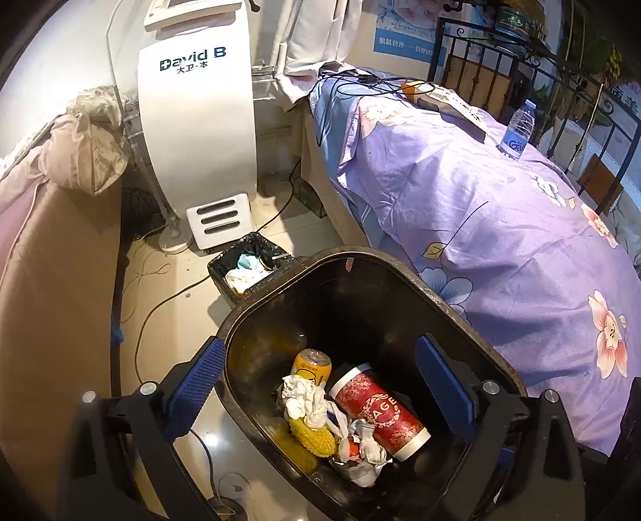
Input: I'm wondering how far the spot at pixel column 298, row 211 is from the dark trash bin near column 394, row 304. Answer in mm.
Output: 959 mm
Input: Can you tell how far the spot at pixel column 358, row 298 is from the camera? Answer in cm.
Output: 28.7 cm
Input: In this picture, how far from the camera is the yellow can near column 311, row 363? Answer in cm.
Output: 34.7 cm
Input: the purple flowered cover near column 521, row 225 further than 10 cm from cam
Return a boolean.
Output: true
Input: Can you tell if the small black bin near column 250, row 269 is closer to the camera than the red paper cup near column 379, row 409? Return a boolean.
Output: false
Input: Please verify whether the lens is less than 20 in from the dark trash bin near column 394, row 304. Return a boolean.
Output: true
